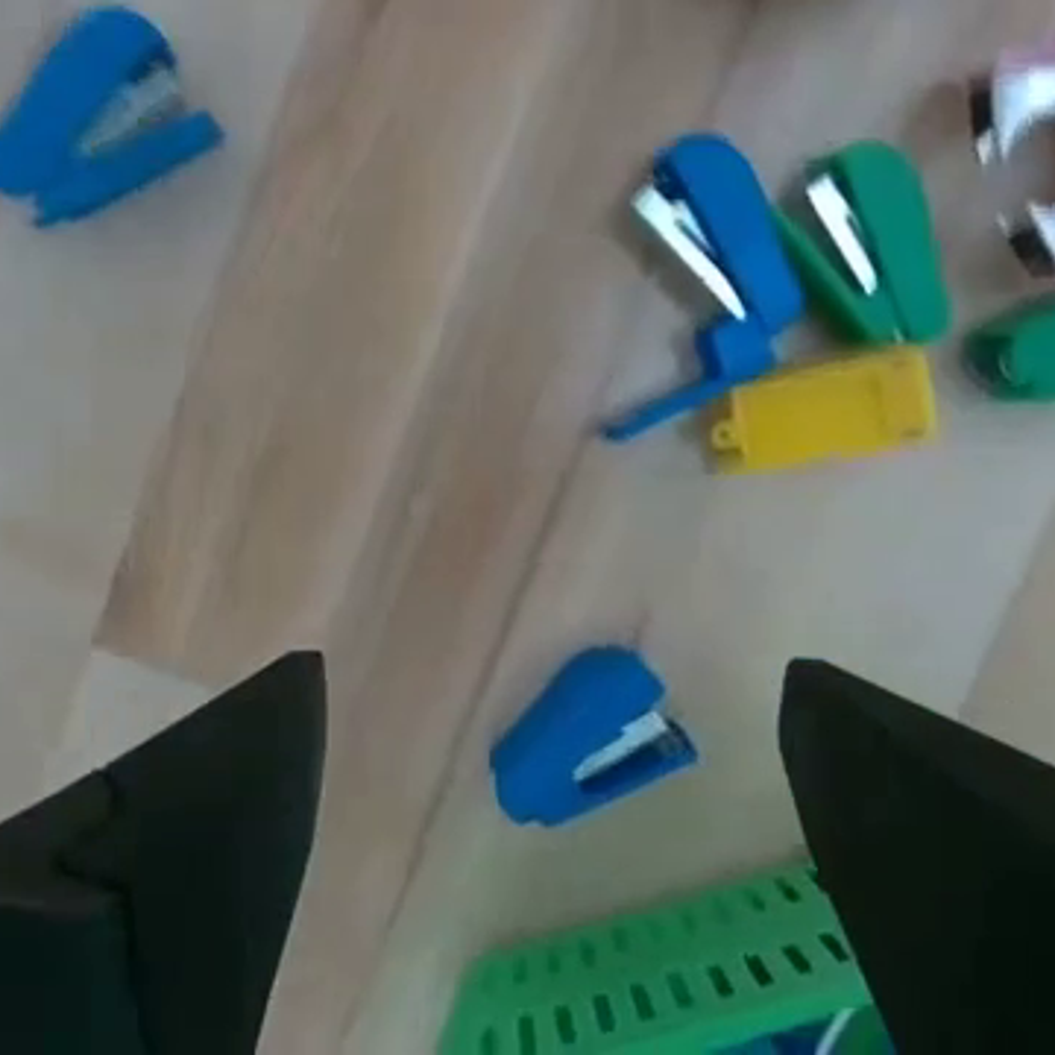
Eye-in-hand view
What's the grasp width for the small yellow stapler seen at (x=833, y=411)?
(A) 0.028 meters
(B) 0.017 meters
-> (B) 0.017 meters
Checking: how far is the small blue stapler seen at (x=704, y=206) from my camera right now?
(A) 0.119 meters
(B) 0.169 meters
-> (B) 0.169 meters
